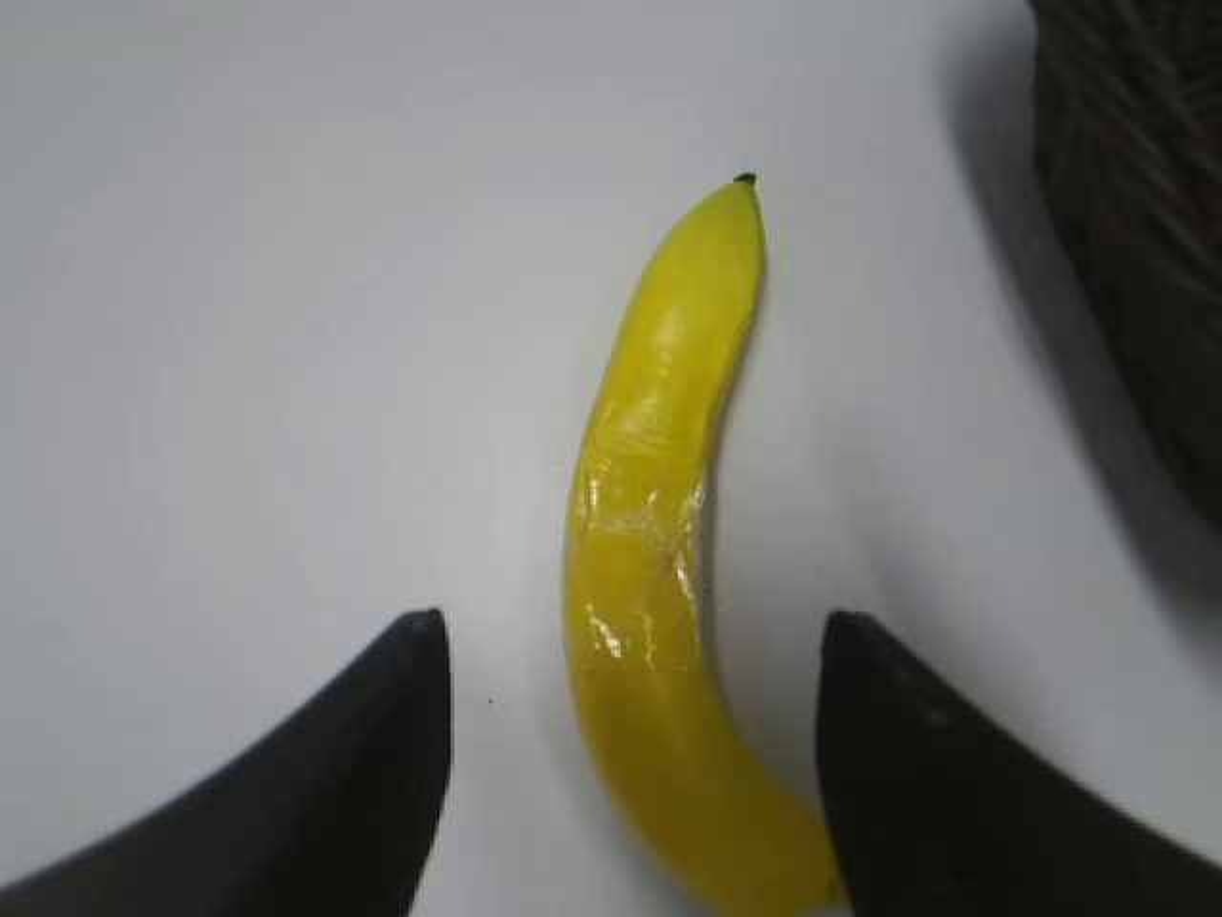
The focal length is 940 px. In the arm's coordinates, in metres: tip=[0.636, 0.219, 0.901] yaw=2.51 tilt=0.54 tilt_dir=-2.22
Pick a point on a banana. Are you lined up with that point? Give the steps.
Banana: at (732, 831)
Going straight down, the gripper lands at: (617, 652)
Offset right in the image ≈ 0.026 m
Offset up in the image ≈ -0.039 m
Image right, in the arm's axes = (cos(yaw), sin(yaw)) = (cos(2.51), sin(2.51)) = (-0.807, 0.590)
Image up, in the arm's axes = (-sin(yaw), cos(yaw)) = (-0.590, -0.807)
Move = offset right × image right + offset up × image up = 0.026 × (-0.807, 0.590) + (-0.039) × (-0.590, -0.807) = (0.002, 0.047) m
New position = tip + move = (0.636, 0.219) + (0.002, 0.047) = (0.638, 0.266) m
Distance to move = √(0.002² + 0.047²) = 0.047 m
Lined up (within 0.02 m)? 0.047 ≥ 0.02, so no
